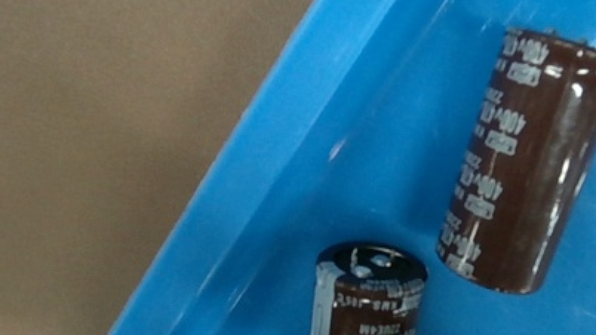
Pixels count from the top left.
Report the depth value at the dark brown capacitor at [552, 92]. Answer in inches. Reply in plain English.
The estimated depth of the dark brown capacitor at [552, 92] from the camera is 5.1 inches.
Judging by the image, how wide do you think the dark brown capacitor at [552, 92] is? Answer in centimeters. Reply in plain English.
In reality, the dark brown capacitor at [552, 92] is 2.8 centimeters wide.
